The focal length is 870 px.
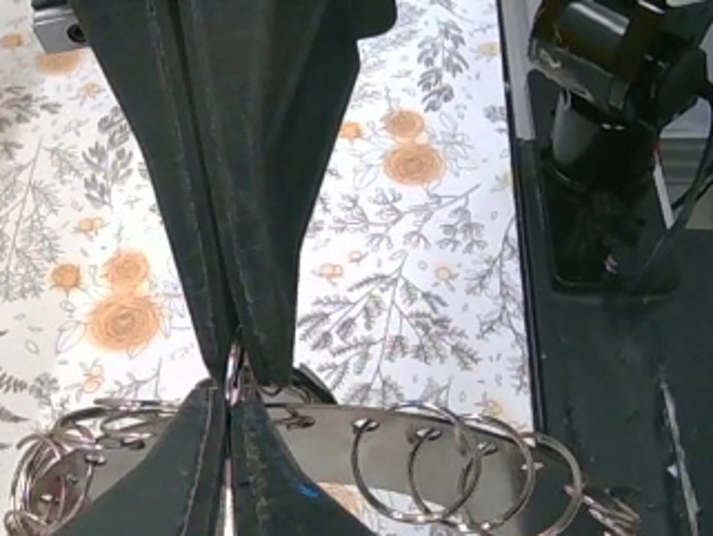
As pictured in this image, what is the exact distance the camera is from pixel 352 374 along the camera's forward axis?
19.30 inches

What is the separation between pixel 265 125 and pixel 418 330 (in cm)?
38.0

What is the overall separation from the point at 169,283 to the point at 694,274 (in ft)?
1.019

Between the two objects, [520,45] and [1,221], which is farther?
[520,45]

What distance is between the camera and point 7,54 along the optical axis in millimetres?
690

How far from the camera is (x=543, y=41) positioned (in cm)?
49.8

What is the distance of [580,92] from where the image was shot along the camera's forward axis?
500 millimetres

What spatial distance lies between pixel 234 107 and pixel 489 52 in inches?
22.58

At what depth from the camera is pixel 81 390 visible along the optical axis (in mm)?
481

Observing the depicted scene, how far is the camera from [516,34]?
0.691 meters

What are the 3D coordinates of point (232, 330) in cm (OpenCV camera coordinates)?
(-2.1, 1.0, 14.3)

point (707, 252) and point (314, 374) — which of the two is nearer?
point (314, 374)

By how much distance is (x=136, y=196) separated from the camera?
0.583 meters

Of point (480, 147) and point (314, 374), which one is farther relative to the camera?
point (480, 147)

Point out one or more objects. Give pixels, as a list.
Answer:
- keyring (458, 468)

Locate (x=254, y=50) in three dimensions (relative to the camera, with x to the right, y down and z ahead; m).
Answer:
(-0.016, -0.033, 0.132)

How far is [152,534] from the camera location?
0.269 feet

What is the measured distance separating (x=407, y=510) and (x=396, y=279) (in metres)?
0.150
